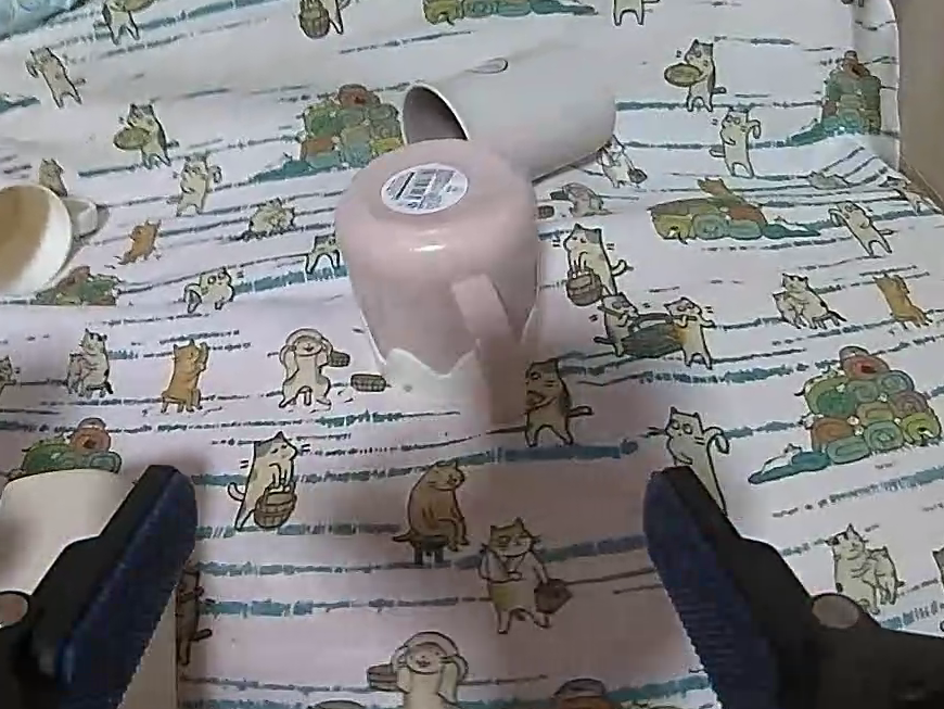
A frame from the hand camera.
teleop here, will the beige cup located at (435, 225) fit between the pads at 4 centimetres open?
no
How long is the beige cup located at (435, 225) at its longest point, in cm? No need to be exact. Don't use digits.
eleven centimetres
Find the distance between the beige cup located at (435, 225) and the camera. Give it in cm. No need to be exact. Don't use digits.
twenty-five centimetres
